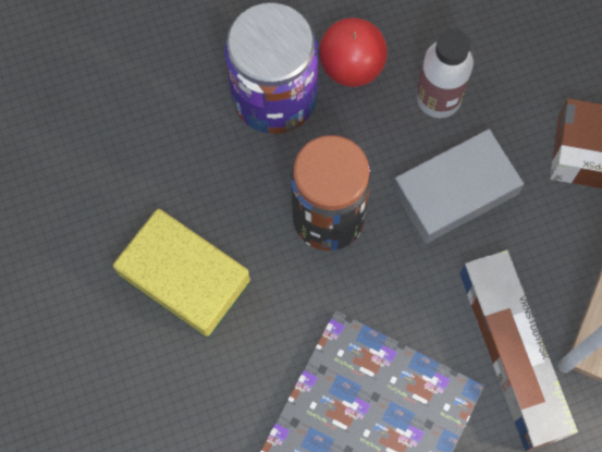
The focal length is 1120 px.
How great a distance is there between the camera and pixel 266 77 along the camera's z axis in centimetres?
96.8

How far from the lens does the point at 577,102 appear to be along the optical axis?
1.042m

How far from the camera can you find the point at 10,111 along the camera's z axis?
1.089 m

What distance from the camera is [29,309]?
1.030 m

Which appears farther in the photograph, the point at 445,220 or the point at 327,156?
the point at 445,220

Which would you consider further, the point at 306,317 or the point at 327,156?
the point at 306,317

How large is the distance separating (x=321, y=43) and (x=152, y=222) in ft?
0.771

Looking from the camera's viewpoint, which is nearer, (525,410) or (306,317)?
(525,410)

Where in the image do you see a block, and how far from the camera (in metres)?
[457, 185], 1.030 metres

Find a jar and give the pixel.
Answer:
[330, 192]

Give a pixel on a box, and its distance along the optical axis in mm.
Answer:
[597, 145], 1029 mm

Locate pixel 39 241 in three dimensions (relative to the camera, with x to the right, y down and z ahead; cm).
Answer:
(-24.2, 1.4, 105.0)

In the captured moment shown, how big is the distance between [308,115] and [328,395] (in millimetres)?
270

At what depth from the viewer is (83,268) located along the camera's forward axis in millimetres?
1041

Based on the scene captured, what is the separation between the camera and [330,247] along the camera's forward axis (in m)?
1.029

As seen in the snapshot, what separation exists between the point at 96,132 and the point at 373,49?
0.277 metres

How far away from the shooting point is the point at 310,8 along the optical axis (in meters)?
1.121

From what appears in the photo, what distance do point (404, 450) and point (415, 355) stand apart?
8.5 centimetres

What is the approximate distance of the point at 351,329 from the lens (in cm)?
101.3

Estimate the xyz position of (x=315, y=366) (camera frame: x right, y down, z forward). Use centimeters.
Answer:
(1.3, 12.6, 100.3)
